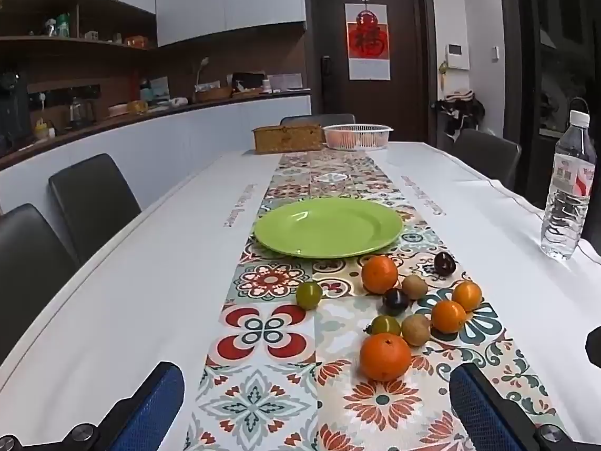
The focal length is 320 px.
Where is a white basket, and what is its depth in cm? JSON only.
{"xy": [357, 135], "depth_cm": 109.9}
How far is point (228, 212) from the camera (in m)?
0.611
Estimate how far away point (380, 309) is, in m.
0.326
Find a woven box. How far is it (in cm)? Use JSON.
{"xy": [287, 138], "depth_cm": 112.4}
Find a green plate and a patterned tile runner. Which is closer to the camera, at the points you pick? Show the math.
Green plate: at (328, 226), depth ≈ 50.2 cm
Patterned tile runner: at (267, 410), depth ≈ 22.9 cm
Comparison: 22.9 < 50.2
Answer: patterned tile runner
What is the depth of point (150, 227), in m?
0.583
